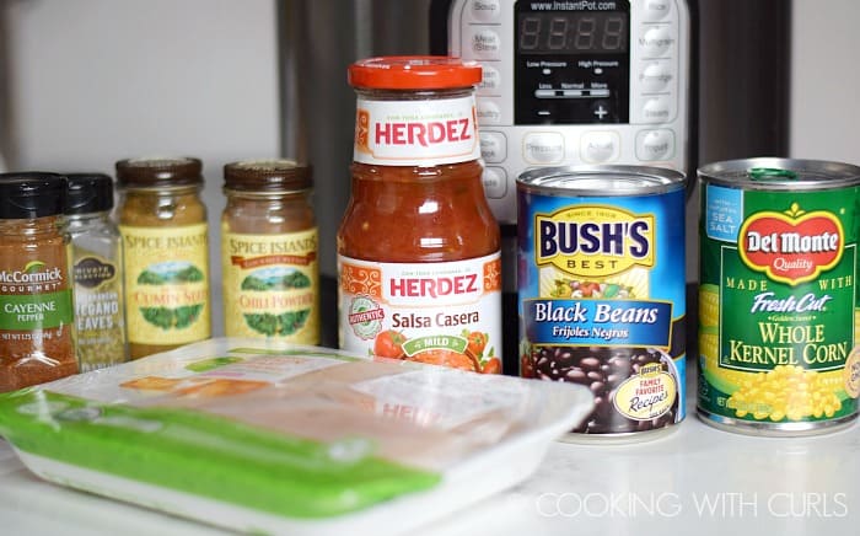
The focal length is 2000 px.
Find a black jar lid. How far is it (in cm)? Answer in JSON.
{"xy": [267, 176], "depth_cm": 101.6}
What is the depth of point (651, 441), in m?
0.929
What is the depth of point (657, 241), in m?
0.910
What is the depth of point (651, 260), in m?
0.912
